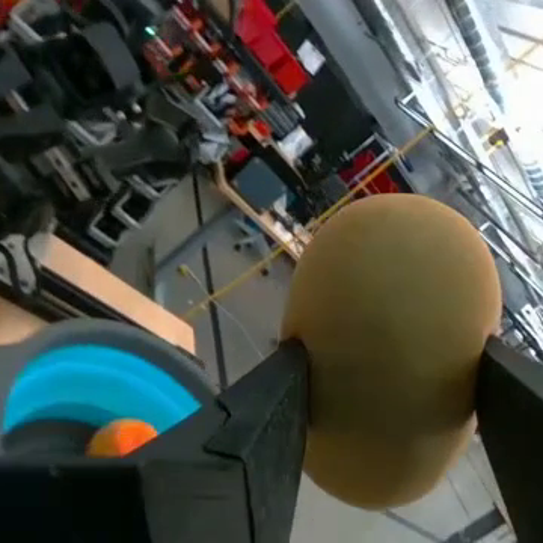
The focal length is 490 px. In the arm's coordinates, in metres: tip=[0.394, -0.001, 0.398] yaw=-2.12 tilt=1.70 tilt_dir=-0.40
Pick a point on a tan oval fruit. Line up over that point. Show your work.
Tan oval fruit: at (395, 293)
Spot straight below the gripper: (387, 356)
Offset right in the image ≈ -0.013 m
Offset up in the image ≈ -0.013 m, after correcting for the viewing angle (in raw pixels, the point is above the landing spot)
Image right, in the arm's axes = (cos(yaw), sin(yaw)) = (cos(-2.12), sin(-2.12)) = (-0.522, -0.853)
Image up, in the arm's axes = (-sin(yaw), cos(yaw)) = (0.853, -0.522)
Move = offset right * image right + offset up * image up = -0.013 * (-0.522, -0.853) + (-0.013) * (0.853, -0.522) = (-0.004, 0.018) m
New position = tip + move = (0.394, -0.001) + (-0.004, 0.018) = (0.390, 0.017) m
Distance to move = sqrt((-0.004)^2 + 0.018^2) = 0.018 m
Lined up to begin with (within 0.02 m)? 0.018 < 0.02, so yes
